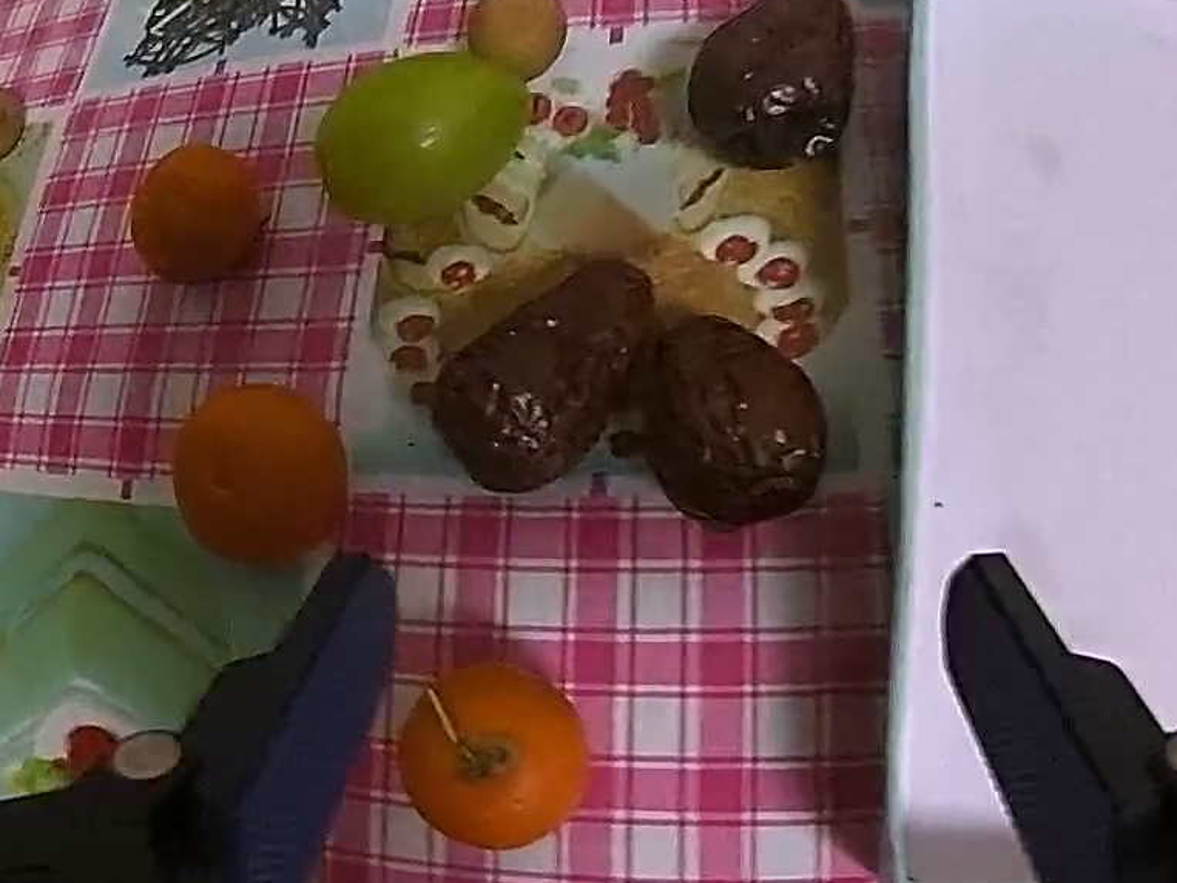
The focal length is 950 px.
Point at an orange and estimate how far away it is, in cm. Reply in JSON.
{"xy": [259, 470], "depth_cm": 17.3}
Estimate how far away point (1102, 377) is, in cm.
18.8
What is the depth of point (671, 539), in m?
0.189
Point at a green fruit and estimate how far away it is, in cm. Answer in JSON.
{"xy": [414, 135], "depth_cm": 19.7}
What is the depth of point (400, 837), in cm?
16.8
